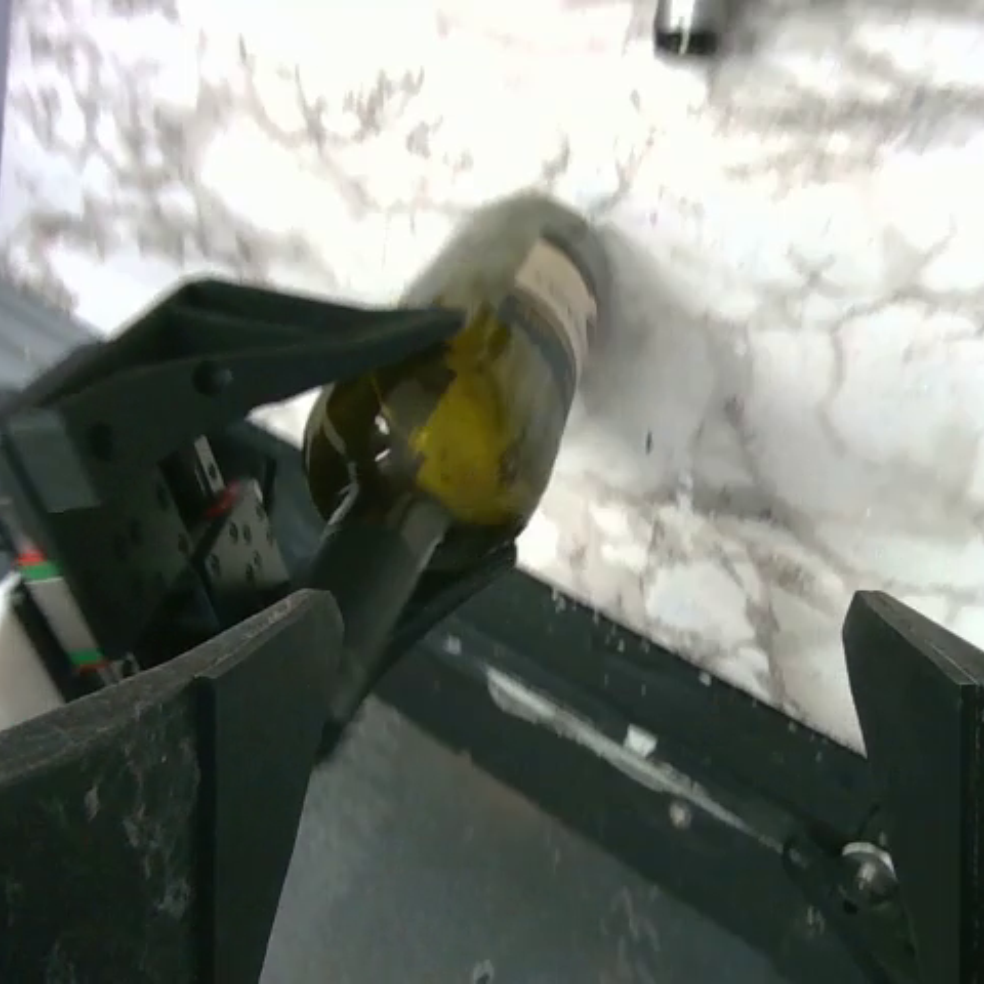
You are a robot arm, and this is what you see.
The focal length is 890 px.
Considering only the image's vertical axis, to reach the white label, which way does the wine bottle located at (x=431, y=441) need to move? up
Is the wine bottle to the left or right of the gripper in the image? left
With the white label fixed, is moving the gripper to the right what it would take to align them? No.
